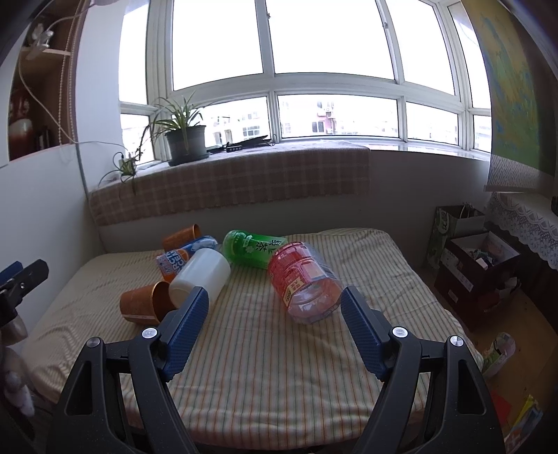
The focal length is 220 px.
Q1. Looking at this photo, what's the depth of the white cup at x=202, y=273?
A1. About 29.5cm.

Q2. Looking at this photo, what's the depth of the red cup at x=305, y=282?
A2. About 24.1cm.

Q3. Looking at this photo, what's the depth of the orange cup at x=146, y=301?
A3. About 24.5cm.

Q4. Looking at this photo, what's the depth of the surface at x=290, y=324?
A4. About 27.3cm.

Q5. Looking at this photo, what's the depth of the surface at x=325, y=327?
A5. About 26.0cm.

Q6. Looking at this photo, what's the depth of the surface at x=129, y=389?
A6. About 16.8cm.

